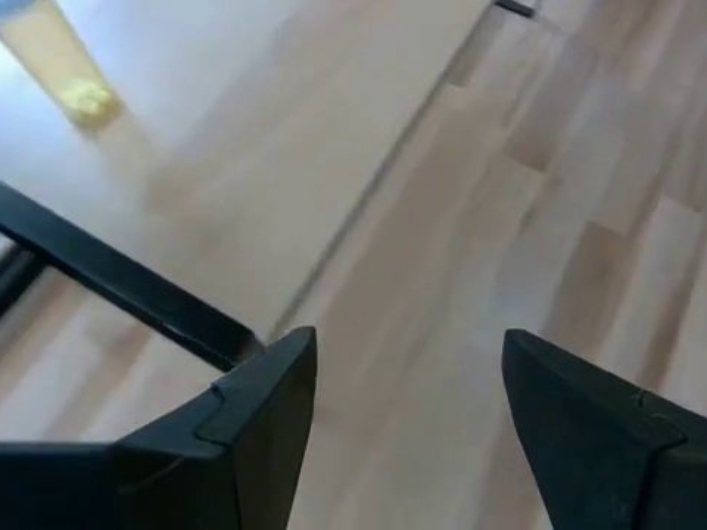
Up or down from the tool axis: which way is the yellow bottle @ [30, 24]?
up
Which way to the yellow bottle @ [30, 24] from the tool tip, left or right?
left
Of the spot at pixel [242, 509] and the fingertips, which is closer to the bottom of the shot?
the spot at pixel [242, 509]
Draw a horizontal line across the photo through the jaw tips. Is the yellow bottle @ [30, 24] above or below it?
above
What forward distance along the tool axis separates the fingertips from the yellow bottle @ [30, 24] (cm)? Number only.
8.4
